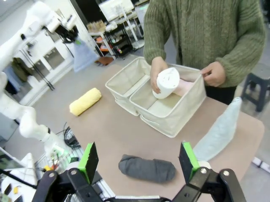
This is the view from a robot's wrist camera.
Operator: Check which of the point at column 194, row 60 and the point at column 105, row 41 is farther from the camera.
Robot: The point at column 105, row 41
Operator: Check which of the dark grey roll at column 146, row 168 and the point at column 264, row 118 is farther from the camera.
Robot: The point at column 264, row 118
Operator: Check which of the point at column 127, row 39 and the point at column 75, row 115 is farther from the camera.
Robot: The point at column 127, row 39
